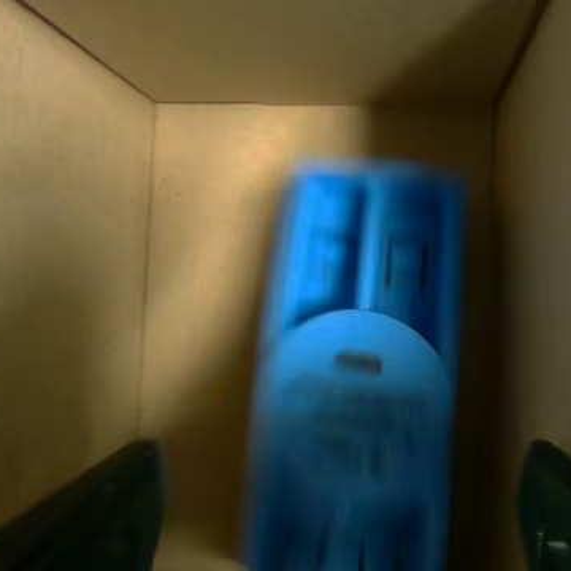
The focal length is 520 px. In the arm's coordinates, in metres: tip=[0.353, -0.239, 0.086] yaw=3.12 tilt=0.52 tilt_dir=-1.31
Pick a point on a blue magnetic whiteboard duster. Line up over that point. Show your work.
Blue magnetic whiteboard duster: at (356, 375)
Where the gripper would land: (357, 420)
Gap right in the image ≈ 0.000 m
Gap up in the image ≈ 0.012 m
Image right, in the arm's axes = (cos(yaw), sin(yaw)) = (cos(3.12), sin(3.12)) = (-1.000, 0.022)
Image up, in the arm's axes = (-sin(yaw), cos(yaw)) = (-0.022, -1.000)
Move = gap right × image right + gap up × image up = 0.000 × (-1.000, 0.022) + 0.012 × (-0.022, -1.000) = (0.000, -0.012) m
Goal = tip + move = (0.353, -0.239) + (0.000, -0.012) = (0.353, -0.251) m
Length of the move = √(0.000² + (-0.012)²) = 0.012 m
Lined up to begin with (within 0.02 m)? 0.012 < 0.02, so yes
